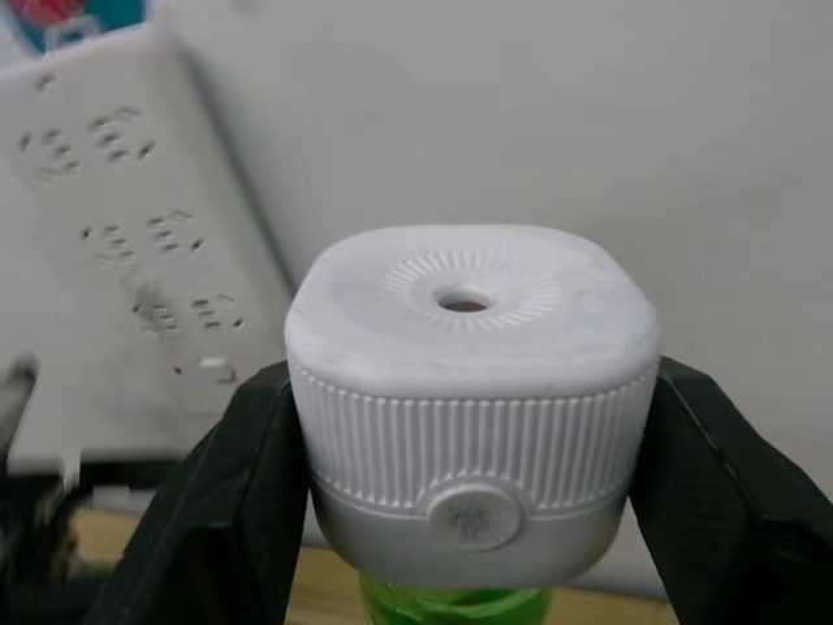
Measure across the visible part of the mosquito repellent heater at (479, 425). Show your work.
Real size ≈ 4.9 cm
Edges: (301, 425), (644, 425)
Size in the image = 644 - 301 = 343 px
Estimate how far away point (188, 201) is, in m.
0.210
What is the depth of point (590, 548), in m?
0.074
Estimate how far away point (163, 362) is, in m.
0.312
